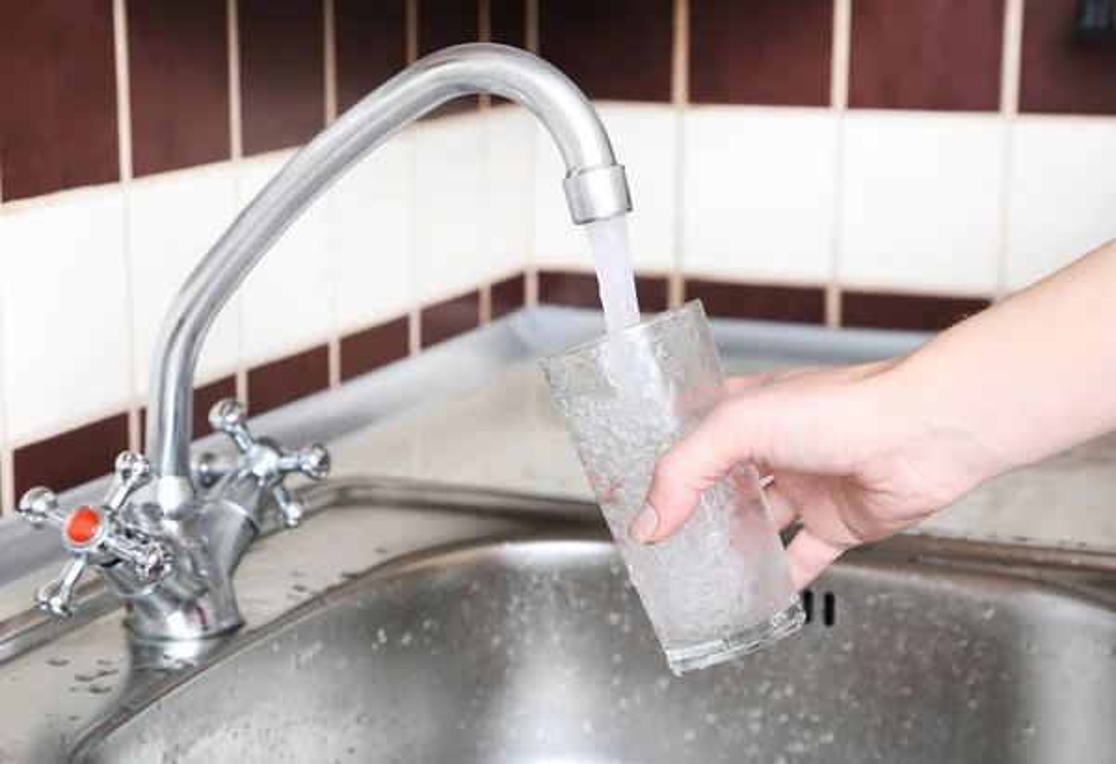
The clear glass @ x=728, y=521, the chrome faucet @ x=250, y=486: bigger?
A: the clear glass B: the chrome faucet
B: the chrome faucet
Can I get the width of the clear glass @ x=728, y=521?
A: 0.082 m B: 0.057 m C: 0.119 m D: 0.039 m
B: 0.057 m
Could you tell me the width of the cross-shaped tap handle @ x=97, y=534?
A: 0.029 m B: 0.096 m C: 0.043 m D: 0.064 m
D: 0.064 m
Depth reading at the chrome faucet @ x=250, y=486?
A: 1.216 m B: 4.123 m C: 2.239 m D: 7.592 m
A: 1.216 m
